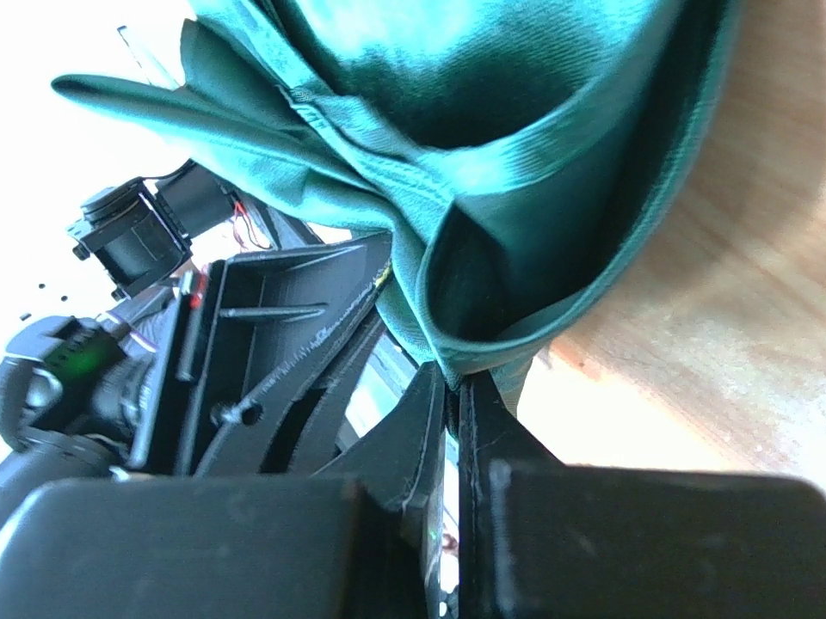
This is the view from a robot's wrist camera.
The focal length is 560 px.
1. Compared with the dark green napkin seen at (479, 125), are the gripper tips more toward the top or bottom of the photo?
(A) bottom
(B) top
(A) bottom
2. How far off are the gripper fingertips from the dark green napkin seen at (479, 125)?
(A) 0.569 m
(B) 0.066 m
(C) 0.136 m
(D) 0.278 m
(B) 0.066 m
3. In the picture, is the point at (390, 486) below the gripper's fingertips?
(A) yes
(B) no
(A) yes
